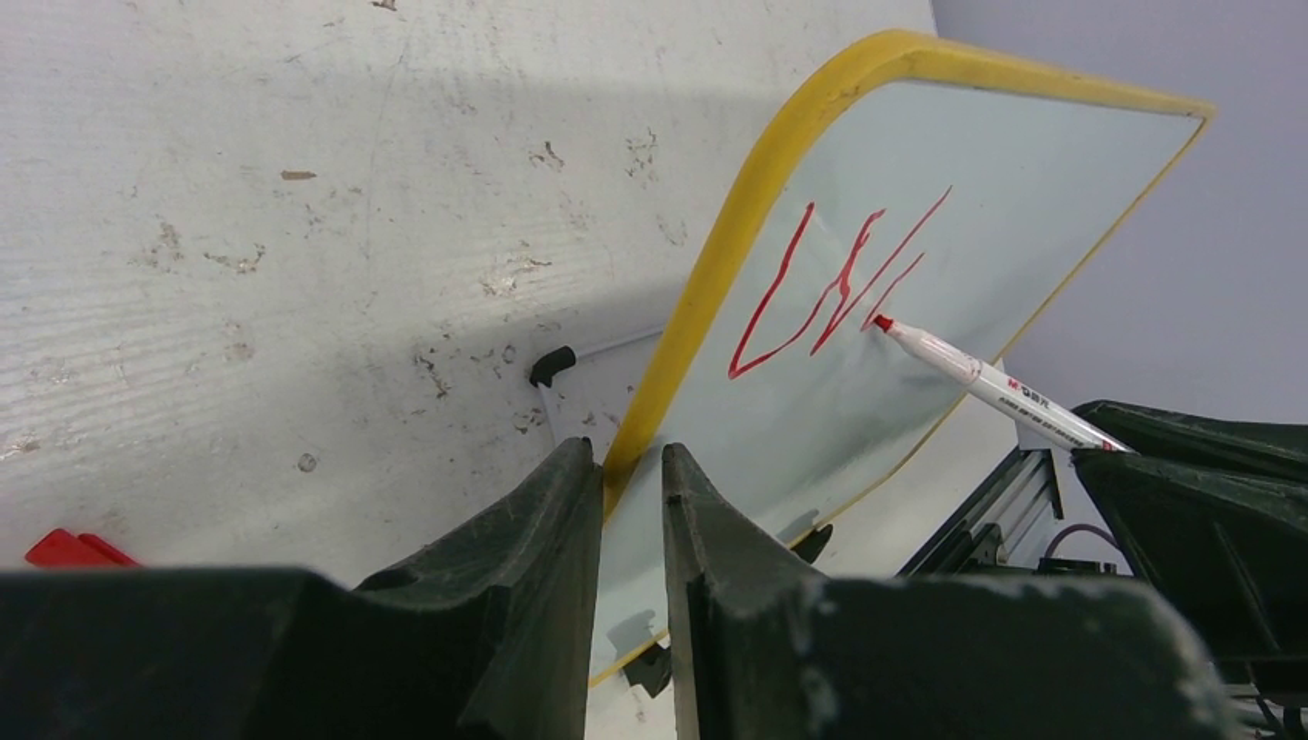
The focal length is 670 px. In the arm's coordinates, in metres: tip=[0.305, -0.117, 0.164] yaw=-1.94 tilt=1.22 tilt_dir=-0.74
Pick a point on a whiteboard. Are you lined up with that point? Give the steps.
Whiteboard: at (950, 165)
Spot straight below the gripper: (627, 454)
Error right in the image ≈ 0.043 m
Error up in the image ≈ 0.065 m
Image right, in the arm's axes = (cos(yaw), sin(yaw)) = (cos(-1.94), sin(-1.94)) = (-0.361, -0.933)
Image up, in the arm's axes = (-sin(yaw), cos(yaw)) = (0.933, -0.361)
Move = error right * image right + error up * image up = 0.043 * (-0.361, -0.933) + 0.065 * (0.933, -0.361) = (0.045, -0.064) m
Target = tip + move = (0.305, -0.117) + (0.045, -0.064) = (0.350, -0.181) m
Length of the move = sqrt(0.045^2 + (-0.064)^2) = 0.078 m
Lined up (within 0.02 m)? 0.078 >= 0.02, so no
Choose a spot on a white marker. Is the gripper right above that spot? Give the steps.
White marker: at (983, 378)
Spot straight below the gripper: (627, 454)
Error right in the image ≈ 0.103 m
Error up in the image ≈ 0.026 m
Image right, in the arm's axes = (cos(yaw), sin(yaw)) = (cos(-1.94), sin(-1.94)) = (-0.361, -0.933)
Image up, in the arm's axes = (-sin(yaw), cos(yaw)) = (0.933, -0.361)
Move = error right * image right + error up * image up = 0.103 * (-0.361, -0.933) + 0.026 * (0.933, -0.361) = (-0.013, -0.105) m
Target = tip + move = (0.305, -0.117) + (-0.013, -0.105) = (0.292, -0.222) m
Length of the move = sqrt((-0.013)^2 + (-0.105)^2) = 0.106 m
Lined up (within 0.02 m)? 0.106 >= 0.02, so no
